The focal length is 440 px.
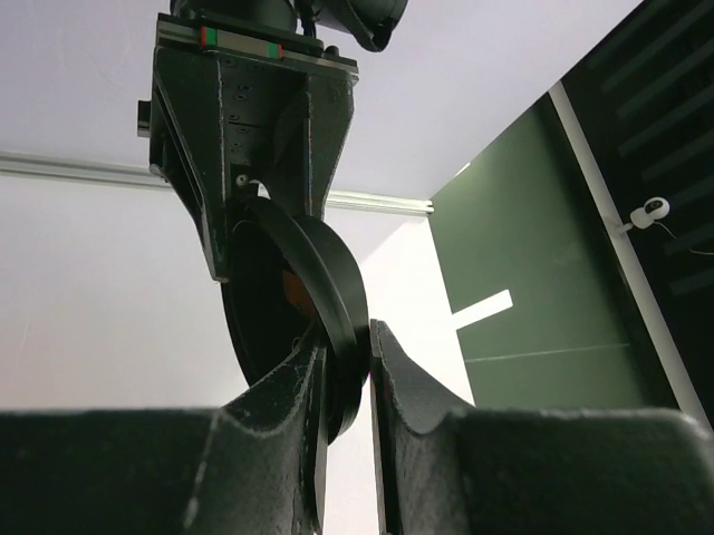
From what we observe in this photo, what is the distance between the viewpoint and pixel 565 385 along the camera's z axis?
1244mm

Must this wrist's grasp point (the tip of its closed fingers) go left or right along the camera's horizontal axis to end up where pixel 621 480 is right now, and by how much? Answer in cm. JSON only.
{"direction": "right", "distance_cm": 2.1}

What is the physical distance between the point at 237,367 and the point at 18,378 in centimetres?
32.1

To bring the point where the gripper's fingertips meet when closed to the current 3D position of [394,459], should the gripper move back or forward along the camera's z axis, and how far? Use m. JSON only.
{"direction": "back", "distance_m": 0.095}

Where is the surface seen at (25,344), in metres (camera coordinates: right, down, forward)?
(-0.501, 0.116, 0.655)

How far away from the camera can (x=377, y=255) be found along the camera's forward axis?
0.995m

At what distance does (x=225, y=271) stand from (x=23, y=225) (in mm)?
756

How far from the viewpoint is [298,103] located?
0.185 meters

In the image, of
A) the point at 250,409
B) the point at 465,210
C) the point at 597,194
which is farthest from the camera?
the point at 597,194

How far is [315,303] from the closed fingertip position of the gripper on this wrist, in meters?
0.027

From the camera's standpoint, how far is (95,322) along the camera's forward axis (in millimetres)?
711

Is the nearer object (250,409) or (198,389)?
(250,409)

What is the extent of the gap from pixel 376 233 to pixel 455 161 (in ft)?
0.789

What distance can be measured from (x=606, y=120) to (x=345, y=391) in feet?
6.057

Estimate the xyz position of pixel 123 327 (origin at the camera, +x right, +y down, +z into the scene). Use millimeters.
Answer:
(-390, 99, 729)

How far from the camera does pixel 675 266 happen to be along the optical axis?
1.437m

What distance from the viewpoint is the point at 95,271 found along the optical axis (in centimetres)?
74.3

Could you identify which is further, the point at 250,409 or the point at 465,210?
the point at 465,210

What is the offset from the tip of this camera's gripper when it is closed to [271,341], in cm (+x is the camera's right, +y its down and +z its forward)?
(-3.3, 1.0, 3.1)

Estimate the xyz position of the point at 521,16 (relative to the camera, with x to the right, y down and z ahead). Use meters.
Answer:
(0.246, -0.374, 0.640)

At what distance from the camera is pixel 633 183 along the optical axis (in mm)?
1536

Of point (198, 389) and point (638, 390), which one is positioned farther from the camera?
point (638, 390)

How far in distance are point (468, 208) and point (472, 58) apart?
2.247ft

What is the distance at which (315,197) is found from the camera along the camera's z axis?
0.171 m

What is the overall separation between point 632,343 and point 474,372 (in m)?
0.734

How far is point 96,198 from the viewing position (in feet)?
2.605

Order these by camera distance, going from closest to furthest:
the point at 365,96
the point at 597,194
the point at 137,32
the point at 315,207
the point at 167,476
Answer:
the point at 167,476 → the point at 315,207 → the point at 137,32 → the point at 365,96 → the point at 597,194
